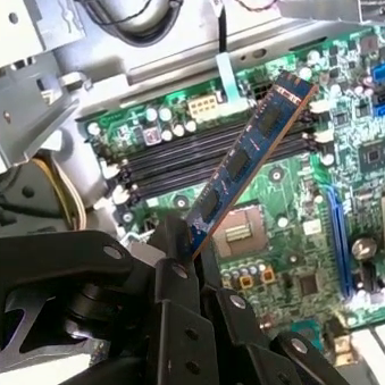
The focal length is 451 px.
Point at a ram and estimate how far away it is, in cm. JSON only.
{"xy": [250, 157], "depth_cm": 13.4}
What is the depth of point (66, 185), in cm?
34.7
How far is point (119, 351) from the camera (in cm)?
10.8
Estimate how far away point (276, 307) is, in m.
0.397
